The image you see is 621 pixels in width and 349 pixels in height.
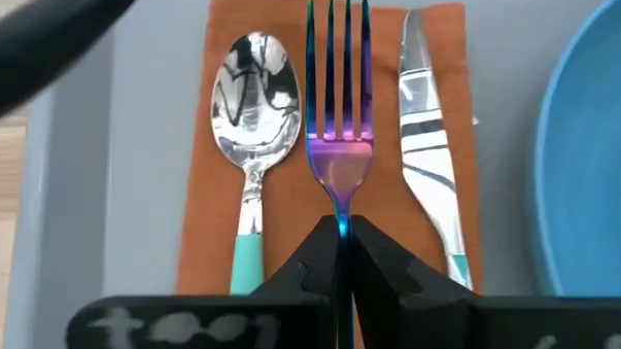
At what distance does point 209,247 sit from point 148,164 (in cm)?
5.0

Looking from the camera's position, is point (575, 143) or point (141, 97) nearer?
point (575, 143)

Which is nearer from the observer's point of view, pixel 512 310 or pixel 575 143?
pixel 512 310

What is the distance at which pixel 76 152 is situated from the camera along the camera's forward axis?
6.31 inches

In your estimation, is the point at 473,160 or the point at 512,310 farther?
the point at 473,160

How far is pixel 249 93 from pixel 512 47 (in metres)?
0.138

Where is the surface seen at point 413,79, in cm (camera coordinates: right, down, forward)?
(4.6, -4.2, 14.8)

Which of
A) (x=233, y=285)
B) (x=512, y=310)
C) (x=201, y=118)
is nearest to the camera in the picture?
(x=512, y=310)

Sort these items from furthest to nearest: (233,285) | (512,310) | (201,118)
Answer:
(201,118) > (233,285) > (512,310)

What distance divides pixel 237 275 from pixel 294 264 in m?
0.073

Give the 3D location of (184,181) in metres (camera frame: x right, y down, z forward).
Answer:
(-0.058, 0.003, 0.156)

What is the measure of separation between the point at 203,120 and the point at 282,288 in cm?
11.6

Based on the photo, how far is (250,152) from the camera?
0.147m

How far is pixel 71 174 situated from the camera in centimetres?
15.7

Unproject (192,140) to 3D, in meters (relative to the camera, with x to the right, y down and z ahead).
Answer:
(-0.057, -0.016, 0.161)

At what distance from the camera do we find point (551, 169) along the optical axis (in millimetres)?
141

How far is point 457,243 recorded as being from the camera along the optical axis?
5.22 inches

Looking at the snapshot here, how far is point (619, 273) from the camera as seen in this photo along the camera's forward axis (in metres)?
0.136

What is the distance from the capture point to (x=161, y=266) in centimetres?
14.5

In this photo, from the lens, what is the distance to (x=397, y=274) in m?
0.067

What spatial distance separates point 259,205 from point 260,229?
0.40 inches

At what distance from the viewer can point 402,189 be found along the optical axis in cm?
14.1

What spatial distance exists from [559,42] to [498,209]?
10.0 centimetres
